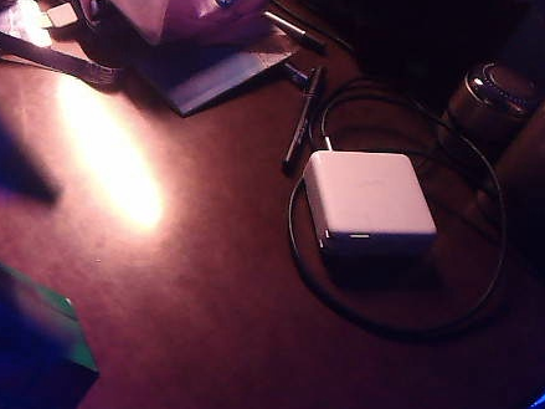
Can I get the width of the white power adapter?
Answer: 83 millimeters
